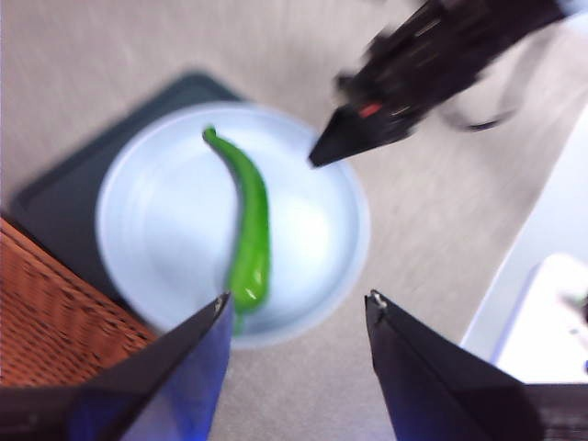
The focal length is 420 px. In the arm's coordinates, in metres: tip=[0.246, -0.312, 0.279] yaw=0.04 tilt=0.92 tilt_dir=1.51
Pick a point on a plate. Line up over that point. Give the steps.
Plate: at (312, 239)
Spot straight below the gripper: (265, 425)
Gap right in the image ≈ 0.041 m
Gap up in the image ≈ 0.166 m
Image right, in the arm's axes = (cos(yaw), sin(yaw)) = (cos(0.04), sin(0.04)) = (0.999, 0.040)
Image up, in the arm's axes = (-sin(yaw), cos(yaw)) = (-0.040, 0.999)
Move = gap right × image right + gap up × image up = 0.041 × (0.999, 0.040) + 0.166 × (-0.040, 0.999) = (0.034, 0.167) m
Goal = tip + move = (0.246, -0.312) + (0.034, 0.167) = (0.280, -0.145) m
Distance to move = √(0.034² + 0.167²) = 0.170 m
Lined up to begin with (within 0.02 m)? 0.170 ≥ 0.02, so no
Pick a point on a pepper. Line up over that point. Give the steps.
Pepper: at (245, 237)
Spot straight below the gripper: (265, 425)
Gap right in the image ≈ -0.024 m
Gap up in the image ≈ 0.129 m
Image right, in the arm's axes = (cos(yaw), sin(yaw)) = (cos(0.04), sin(0.04)) = (0.999, 0.040)
Image up, in the arm's axes = (-sin(yaw), cos(yaw)) = (-0.040, 0.999)
Move = gap right × image right + gap up × image up = -0.024 × (0.999, 0.040) + 0.129 × (-0.040, 0.999) = (-0.029, 0.128) m
Goal = tip + move = (0.246, -0.312) + (-0.029, 0.128) = (0.217, -0.184) m
Distance to move = √((-0.029)² + 0.128²) = 0.131 m
Lined up to begin with (within 0.02 m)? 0.131 ≥ 0.02, so no
